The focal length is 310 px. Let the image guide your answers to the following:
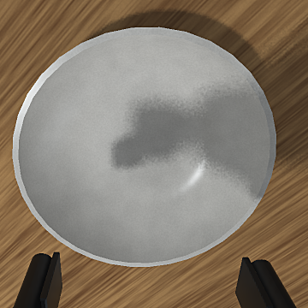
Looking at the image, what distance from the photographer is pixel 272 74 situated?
0.589 ft

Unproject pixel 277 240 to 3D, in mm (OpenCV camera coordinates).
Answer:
(83, 59, 227)

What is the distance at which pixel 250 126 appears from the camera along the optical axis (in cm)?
16.7

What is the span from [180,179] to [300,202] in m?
0.080

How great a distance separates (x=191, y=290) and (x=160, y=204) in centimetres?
8.4

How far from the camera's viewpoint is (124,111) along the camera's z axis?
17.4 cm

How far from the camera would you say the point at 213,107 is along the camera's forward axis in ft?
0.568

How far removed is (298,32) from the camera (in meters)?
0.172

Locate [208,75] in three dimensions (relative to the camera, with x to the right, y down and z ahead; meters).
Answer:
(0.026, -0.039, 0.159)

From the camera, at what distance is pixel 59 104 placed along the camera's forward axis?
0.159 meters

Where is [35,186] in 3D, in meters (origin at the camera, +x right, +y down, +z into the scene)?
(-0.065, 0.018, 0.165)

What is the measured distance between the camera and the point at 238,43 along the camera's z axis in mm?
171

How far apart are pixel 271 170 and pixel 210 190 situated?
0.122ft

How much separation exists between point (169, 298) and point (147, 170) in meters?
0.112

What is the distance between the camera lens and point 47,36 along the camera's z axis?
15.8cm

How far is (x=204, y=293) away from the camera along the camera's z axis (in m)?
0.241

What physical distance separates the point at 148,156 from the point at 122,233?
50 mm
